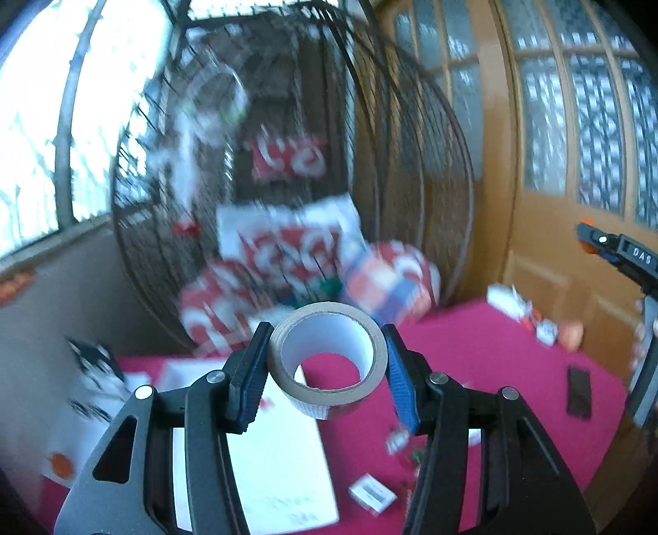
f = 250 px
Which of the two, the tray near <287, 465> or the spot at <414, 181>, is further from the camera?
The spot at <414, 181>.
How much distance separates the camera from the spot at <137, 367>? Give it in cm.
39.8 cm.
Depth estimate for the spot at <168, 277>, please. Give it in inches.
23.7 in.
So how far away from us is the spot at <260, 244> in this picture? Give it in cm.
87.5 cm.
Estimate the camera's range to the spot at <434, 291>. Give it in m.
0.617 m.
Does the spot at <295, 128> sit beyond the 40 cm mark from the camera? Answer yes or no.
Yes.
